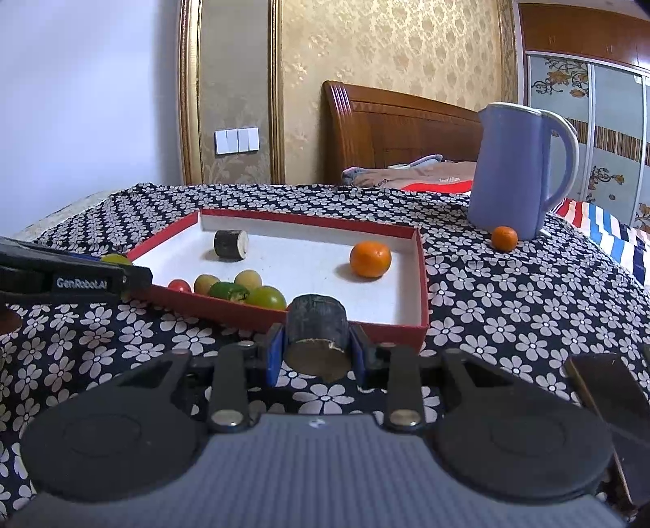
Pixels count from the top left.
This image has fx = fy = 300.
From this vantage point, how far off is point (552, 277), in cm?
The camera is 31.0 cm from point (552, 277).

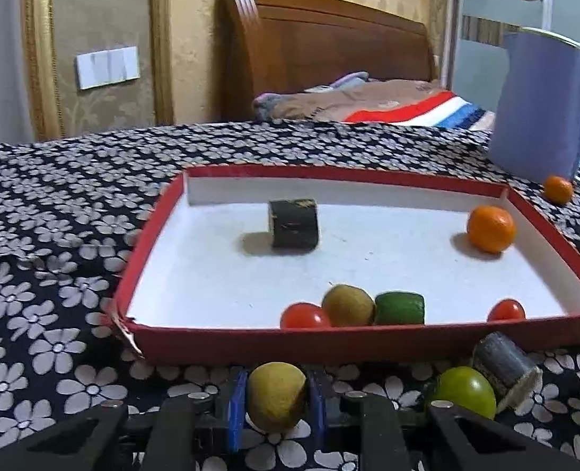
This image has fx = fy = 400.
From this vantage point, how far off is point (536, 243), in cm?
The camera is 31.0 cm from point (536, 243).

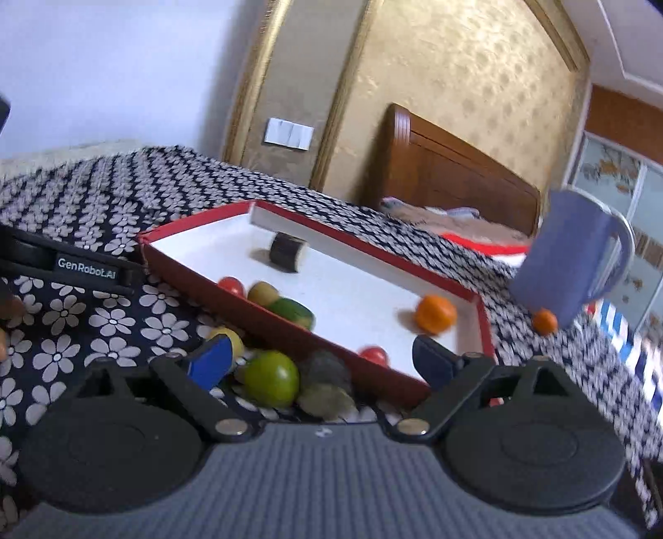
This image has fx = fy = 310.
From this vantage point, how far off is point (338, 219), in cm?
The camera is 55.9 cm from point (338, 219).

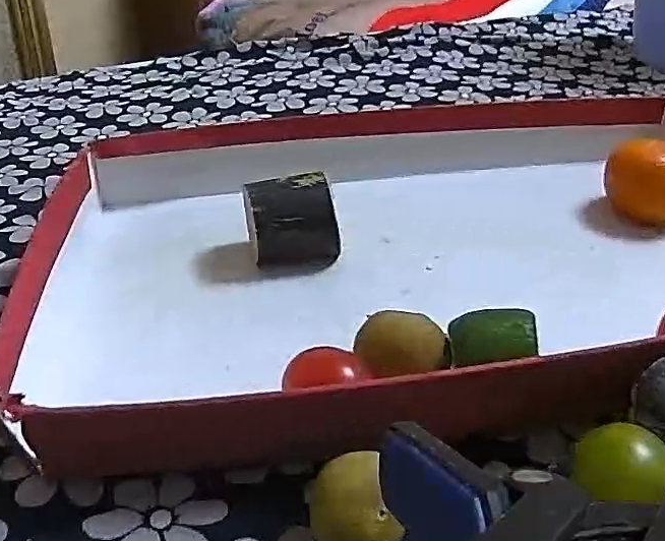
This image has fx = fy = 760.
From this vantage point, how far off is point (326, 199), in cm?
The camera is 29.9 cm from point (326, 199).

